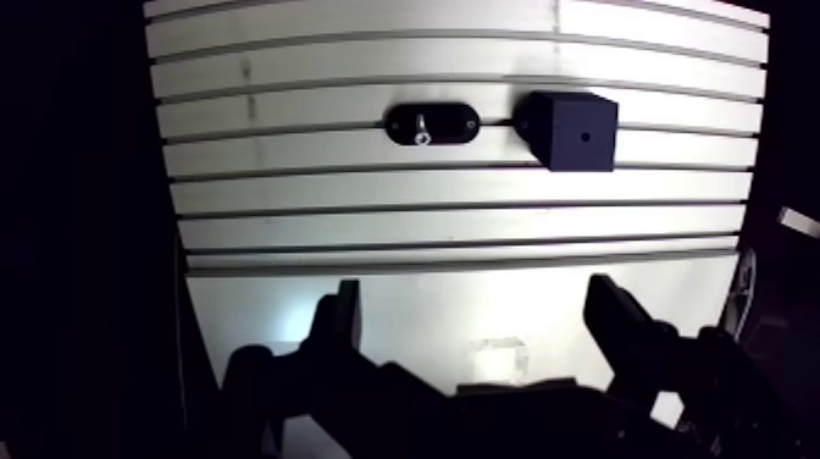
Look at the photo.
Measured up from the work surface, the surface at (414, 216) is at zero centimetres.
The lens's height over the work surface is fifty-two centimetres.
